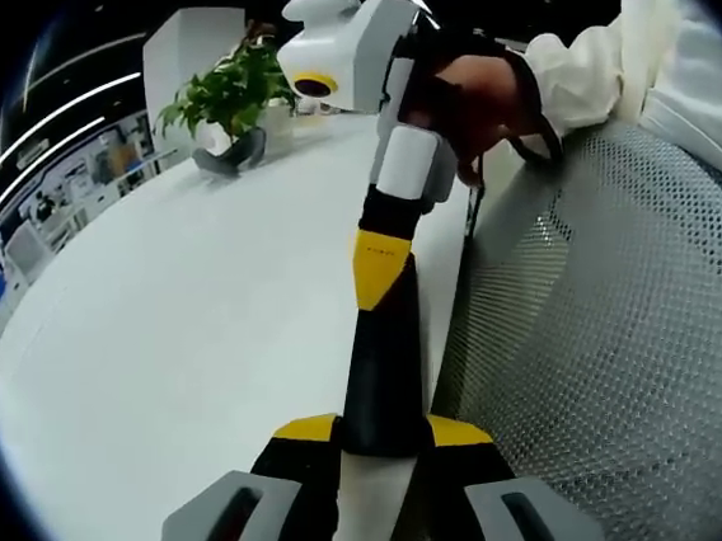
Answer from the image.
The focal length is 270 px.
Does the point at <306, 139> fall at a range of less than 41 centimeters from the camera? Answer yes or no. no
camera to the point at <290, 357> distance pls roughly 15 centimeters
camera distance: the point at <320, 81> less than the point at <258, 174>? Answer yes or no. yes
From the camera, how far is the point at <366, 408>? roughly 11 centimeters
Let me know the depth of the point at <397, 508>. roughly 8 centimeters
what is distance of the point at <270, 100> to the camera roughly 50 centimeters
